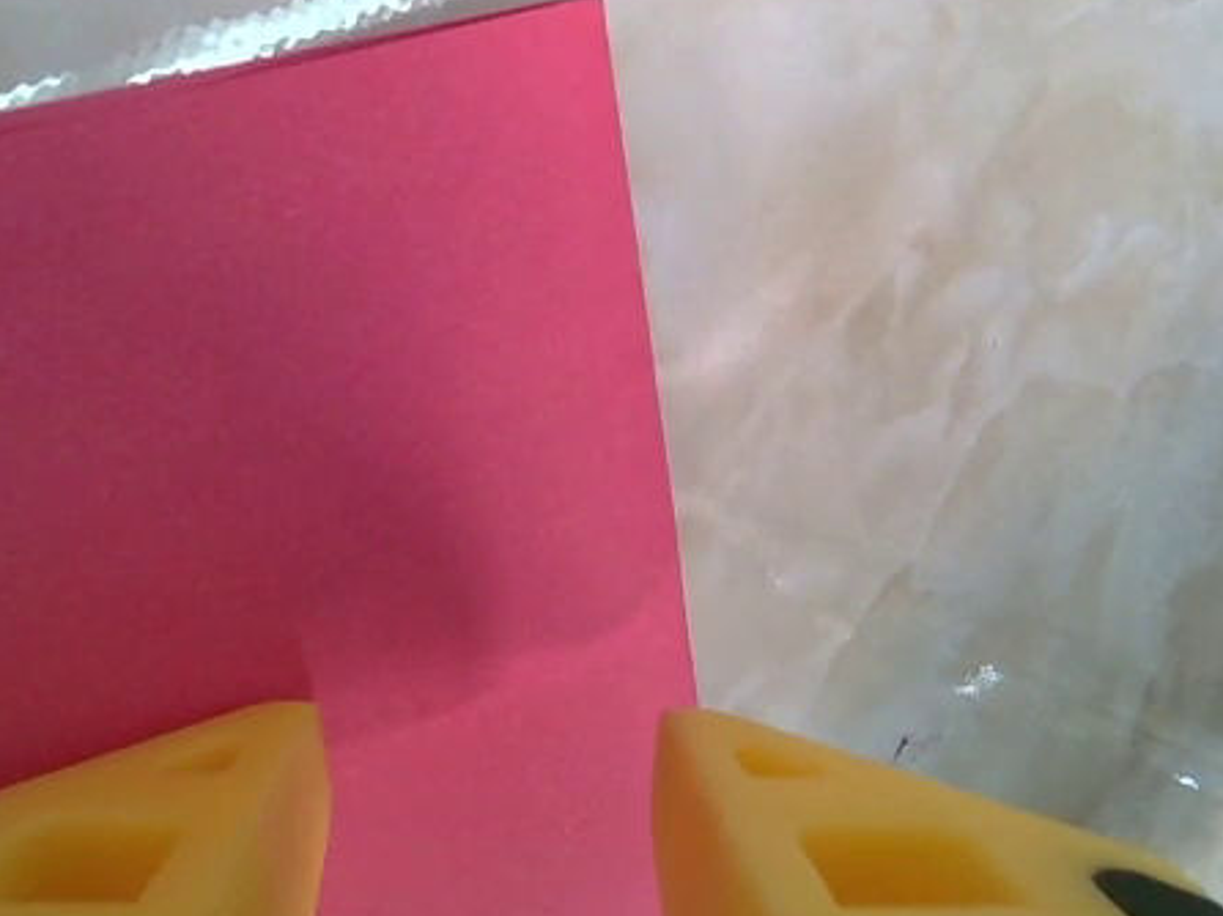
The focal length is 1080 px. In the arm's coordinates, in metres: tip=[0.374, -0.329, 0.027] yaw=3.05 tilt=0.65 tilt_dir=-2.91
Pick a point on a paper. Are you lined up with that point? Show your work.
Paper: pixel (75, 429)
Where the gripper would land if lowered vertically: (445, 718)
Error right in the image ~ -0.029 m
Error up in the image ~ 0.033 m
Image right, in the arm's axes = (cos(yaw), sin(yaw)) = (cos(3.05), sin(3.05)) = (-0.996, 0.091)
Image up, in the arm's axes = (-sin(yaw), cos(yaw)) = (-0.091, -0.996)
Move = error right * image right + error up * image up = -0.029 * (-0.996, 0.091) + 0.033 * (-0.091, -0.996) = (0.026, -0.036) m
Target = tip + move = (0.374, -0.329) + (0.026, -0.036) = (0.400, -0.365) m
Length of the move = sqrt(0.026**2 + (-0.036)**2) = 0.044 m
Lined up (within 0.02 m)? 0.044 >= 0.02, so no
